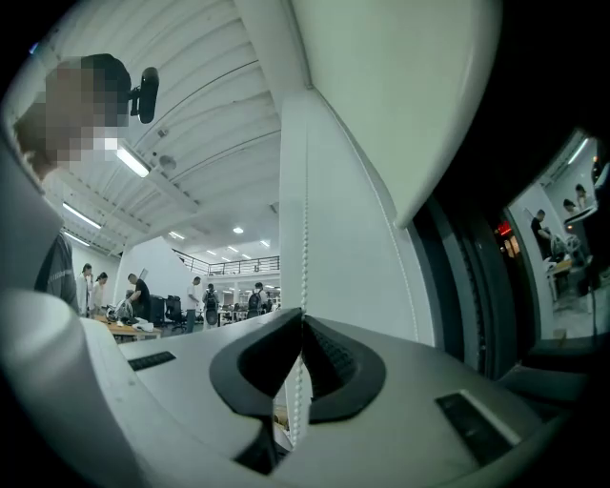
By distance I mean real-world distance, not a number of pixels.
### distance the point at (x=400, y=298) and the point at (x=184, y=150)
~2.14 m

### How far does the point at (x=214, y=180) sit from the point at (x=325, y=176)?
About 2.00 m, straight-line.

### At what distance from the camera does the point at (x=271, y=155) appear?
Maybe 1.51 m.

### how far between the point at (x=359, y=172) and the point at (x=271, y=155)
Straight line: 1.57 m.

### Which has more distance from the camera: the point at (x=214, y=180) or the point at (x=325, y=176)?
the point at (x=214, y=180)

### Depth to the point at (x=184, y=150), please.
Looks like 1.20 m.

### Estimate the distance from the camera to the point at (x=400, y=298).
Approximately 0.19 m.

